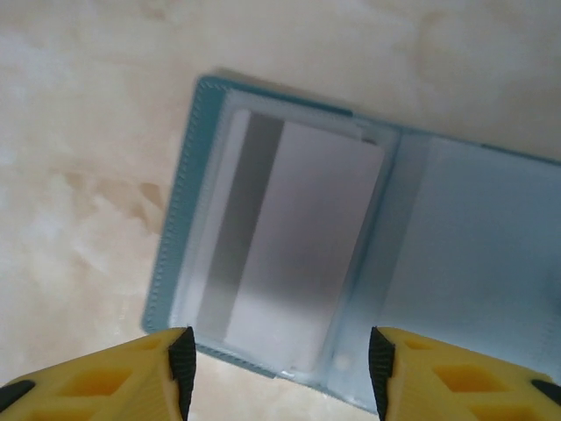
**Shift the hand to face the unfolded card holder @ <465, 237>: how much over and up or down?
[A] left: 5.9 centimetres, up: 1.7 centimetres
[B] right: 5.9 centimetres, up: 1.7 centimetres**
B

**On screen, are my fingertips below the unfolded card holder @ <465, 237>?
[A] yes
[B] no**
A

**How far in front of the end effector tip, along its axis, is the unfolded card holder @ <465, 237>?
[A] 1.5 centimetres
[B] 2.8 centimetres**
B

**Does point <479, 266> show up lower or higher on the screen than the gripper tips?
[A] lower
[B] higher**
B

